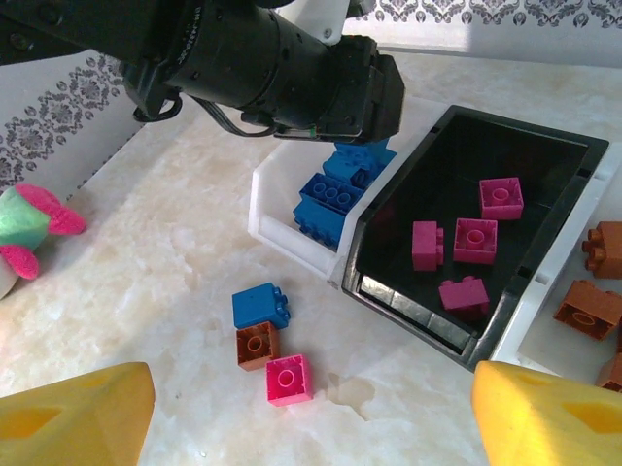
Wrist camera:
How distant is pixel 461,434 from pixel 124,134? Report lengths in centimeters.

68.4 centimeters

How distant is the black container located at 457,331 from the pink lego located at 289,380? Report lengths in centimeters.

13.3 centimeters

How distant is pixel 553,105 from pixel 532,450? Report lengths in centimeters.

43.0 centimeters

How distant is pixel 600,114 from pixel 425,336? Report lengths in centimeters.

30.0 centimeters

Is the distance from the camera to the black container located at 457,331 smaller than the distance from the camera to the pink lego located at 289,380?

Yes

